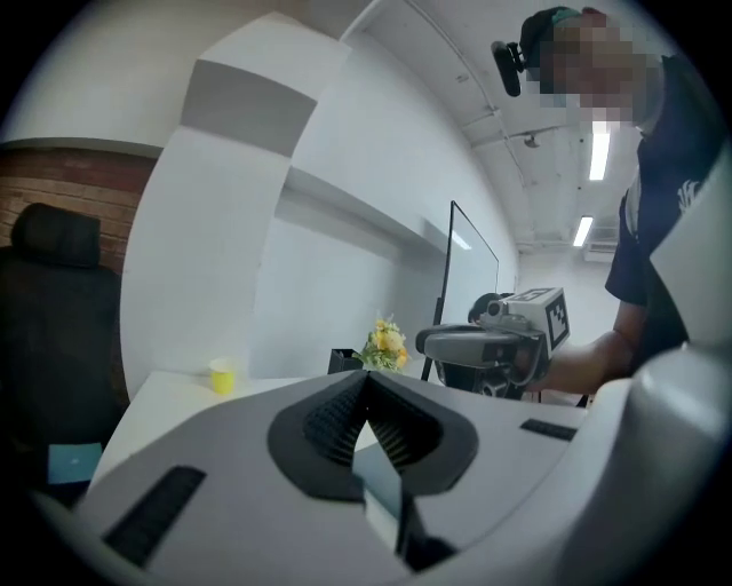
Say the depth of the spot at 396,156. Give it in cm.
80.7 cm.

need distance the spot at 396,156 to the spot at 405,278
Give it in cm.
73.5 cm.

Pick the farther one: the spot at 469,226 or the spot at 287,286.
The spot at 469,226.

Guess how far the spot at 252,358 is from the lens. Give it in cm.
60.5 cm.

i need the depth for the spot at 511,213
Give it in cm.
256.2 cm.

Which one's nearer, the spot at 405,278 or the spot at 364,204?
The spot at 364,204.

